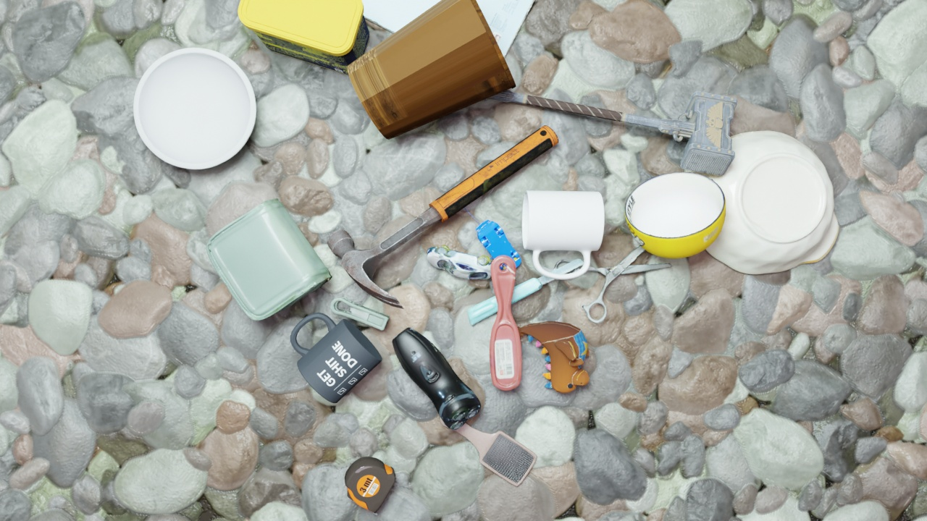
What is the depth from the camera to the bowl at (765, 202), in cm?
84.0
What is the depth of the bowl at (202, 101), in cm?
83.5
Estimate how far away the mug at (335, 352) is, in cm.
82.0
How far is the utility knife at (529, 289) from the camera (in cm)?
85.0
